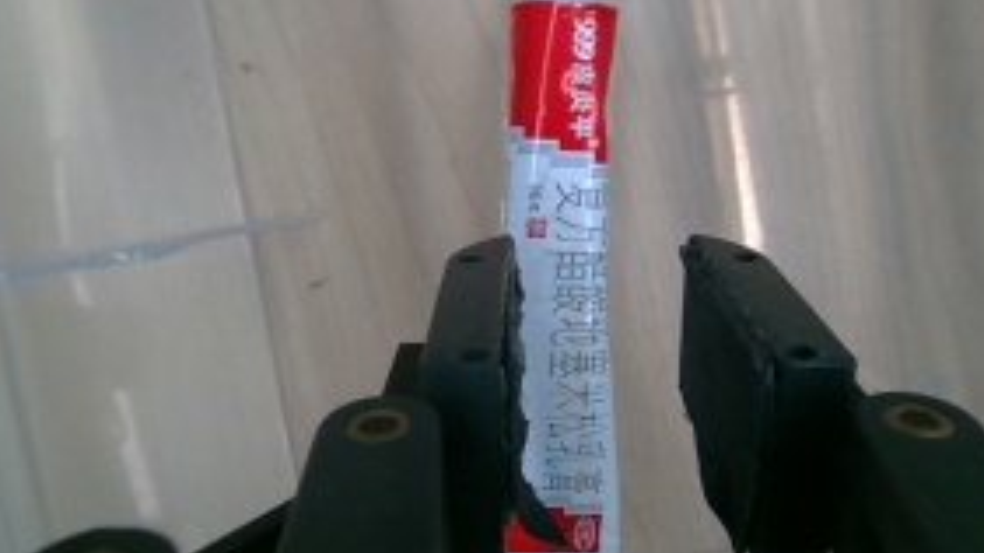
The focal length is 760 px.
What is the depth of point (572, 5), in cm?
13.9
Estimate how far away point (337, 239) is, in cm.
16.1
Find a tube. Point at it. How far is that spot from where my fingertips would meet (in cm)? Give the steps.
Where the fingertips would meet: pixel (597, 289), depth ≈ 11.2 cm
Tube: pixel (562, 15), depth ≈ 13.8 cm
Ahead = object depth - fingertip depth = 13.8 - 11.2 = 2.6 cm
Right of the fingertips ≈ -0.4 cm
Down from the fingertips ≈ -4.8 cm
Total distance = √(ahead² + right² + down²) = √(2.6² + (-0.4)² + (-4.8)²) = 5.5 cm
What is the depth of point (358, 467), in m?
0.064
